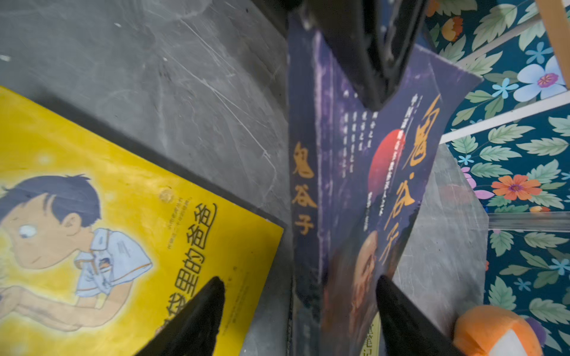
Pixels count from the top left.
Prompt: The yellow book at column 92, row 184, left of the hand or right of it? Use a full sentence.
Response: Compared with the jaws, the yellow book at column 92, row 184 is off to the left.

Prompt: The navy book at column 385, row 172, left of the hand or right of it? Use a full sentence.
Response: Compared with the jaws, the navy book at column 385, row 172 is off to the right.

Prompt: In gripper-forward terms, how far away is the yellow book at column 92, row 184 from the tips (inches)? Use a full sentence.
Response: The approach depth from the fingertips to the yellow book at column 92, row 184 is about 2.1 in.

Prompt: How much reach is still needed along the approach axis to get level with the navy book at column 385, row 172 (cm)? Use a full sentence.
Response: The approach depth from the fingertips to the navy book at column 385, row 172 is about 3.6 cm.

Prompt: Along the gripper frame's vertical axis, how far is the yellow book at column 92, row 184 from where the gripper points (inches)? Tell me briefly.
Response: It's 0.8 in up in the gripper's frame.

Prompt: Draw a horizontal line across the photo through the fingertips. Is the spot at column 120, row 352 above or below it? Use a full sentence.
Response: In the photo, the spot at column 120, row 352 is below the fingertips.

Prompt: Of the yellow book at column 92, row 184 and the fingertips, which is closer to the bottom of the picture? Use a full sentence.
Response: The fingertips are closer to the bottom edge than the yellow book at column 92, row 184.

